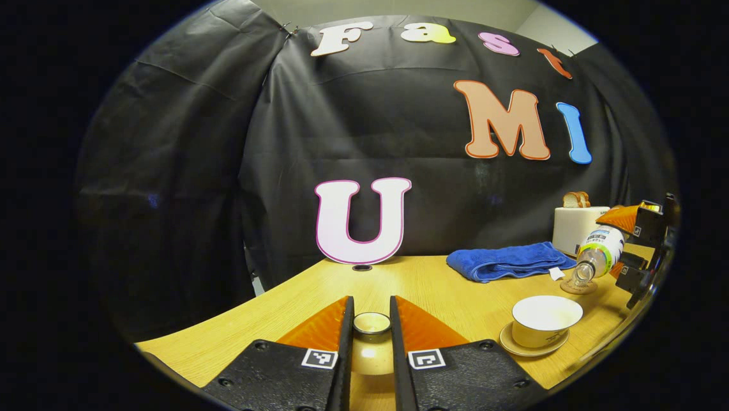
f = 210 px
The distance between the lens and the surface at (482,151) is 55 centimeters.
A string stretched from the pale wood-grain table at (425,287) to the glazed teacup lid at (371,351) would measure 30 centimeters.
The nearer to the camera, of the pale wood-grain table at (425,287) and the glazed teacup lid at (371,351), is the glazed teacup lid.
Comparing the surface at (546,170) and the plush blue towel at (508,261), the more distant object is the surface at (546,170).
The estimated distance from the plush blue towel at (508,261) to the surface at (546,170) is 43 centimeters.
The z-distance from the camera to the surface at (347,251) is 61 centimeters.
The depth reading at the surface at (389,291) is 37 centimeters.
